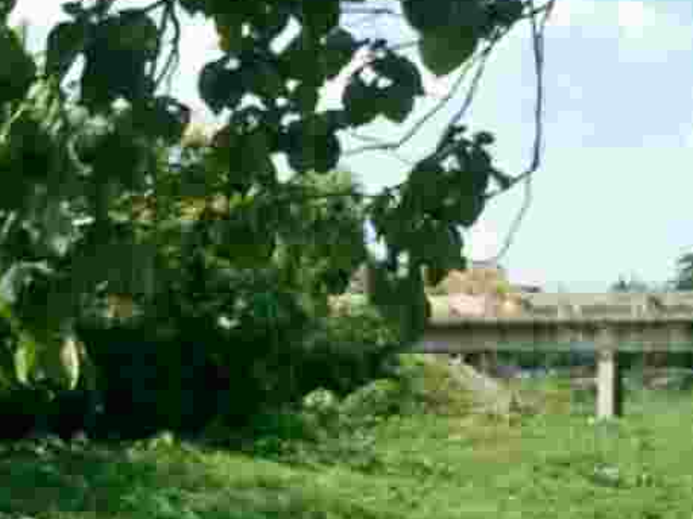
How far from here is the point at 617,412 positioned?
115ft

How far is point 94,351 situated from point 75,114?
18.8 meters

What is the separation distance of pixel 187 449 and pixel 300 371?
7.65m

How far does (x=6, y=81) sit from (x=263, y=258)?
89 cm

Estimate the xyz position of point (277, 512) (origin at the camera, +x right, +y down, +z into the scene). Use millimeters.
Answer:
(-637, 2325, 15292)

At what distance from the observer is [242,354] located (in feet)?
77.1

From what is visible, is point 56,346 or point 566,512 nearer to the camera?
point 56,346

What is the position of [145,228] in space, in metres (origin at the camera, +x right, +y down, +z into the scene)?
(-0.38, -0.06, 3.15)

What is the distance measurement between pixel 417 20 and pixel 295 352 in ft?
73.7

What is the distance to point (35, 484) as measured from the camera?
15.0 metres

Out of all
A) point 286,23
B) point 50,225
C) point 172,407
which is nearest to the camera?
point 50,225

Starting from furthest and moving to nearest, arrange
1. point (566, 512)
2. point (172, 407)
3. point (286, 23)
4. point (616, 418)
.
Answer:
1. point (616, 418)
2. point (172, 407)
3. point (566, 512)
4. point (286, 23)

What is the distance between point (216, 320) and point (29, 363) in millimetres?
20197

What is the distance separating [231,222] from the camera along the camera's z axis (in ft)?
11.6

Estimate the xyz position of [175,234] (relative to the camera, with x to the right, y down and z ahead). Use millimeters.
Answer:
(-346, -51, 3361)

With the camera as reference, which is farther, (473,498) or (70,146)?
(473,498)

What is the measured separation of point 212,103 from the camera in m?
3.17

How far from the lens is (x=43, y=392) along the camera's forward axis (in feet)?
62.4

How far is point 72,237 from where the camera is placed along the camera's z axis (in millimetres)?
2678

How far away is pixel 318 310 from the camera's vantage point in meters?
4.14

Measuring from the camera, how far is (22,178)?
108 inches

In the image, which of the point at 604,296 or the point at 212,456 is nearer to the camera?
the point at 212,456

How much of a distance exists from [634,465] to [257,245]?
788 inches
